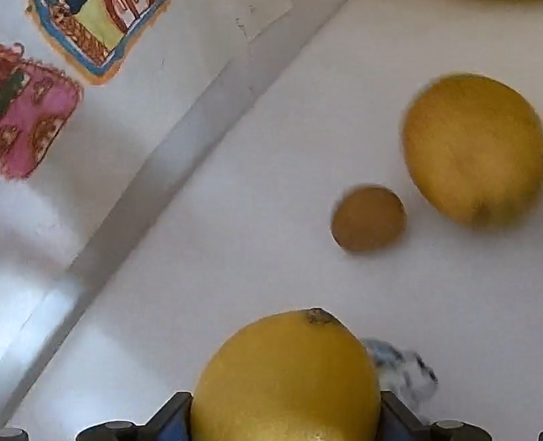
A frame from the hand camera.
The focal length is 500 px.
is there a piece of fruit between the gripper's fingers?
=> yes, there's a round fruit between the fingers.
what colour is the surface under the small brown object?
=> white or pale grey
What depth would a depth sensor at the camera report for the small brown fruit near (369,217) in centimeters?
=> 18.3 cm.
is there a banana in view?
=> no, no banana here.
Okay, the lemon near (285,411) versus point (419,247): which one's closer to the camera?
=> The lemon near (285,411).
